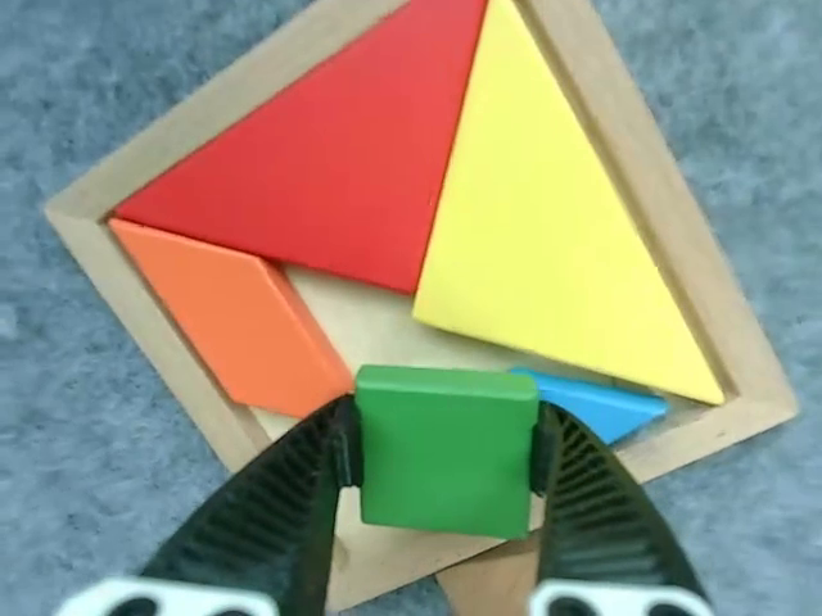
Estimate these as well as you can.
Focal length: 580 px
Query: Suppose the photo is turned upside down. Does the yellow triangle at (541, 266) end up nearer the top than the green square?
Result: No
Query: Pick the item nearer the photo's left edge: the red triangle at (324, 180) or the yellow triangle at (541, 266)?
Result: The red triangle
